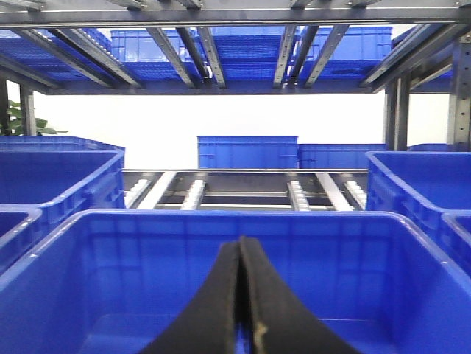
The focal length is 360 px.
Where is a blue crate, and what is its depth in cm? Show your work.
Pixel: (218, 151)
Opposite edges: (198, 151), (296, 152)
Apparent size = √((296 − 198)² + (152 − 151)²) = 98 px
True size ≈ 36.2 cm
Distance = focal length × true size / apparent size = 360 × 36.2 / 98 = 133.0 cm
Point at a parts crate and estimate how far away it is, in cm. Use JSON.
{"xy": [110, 278], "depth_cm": 49.4}
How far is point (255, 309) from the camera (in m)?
0.08
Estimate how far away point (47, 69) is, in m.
1.74
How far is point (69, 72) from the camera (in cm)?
175.2
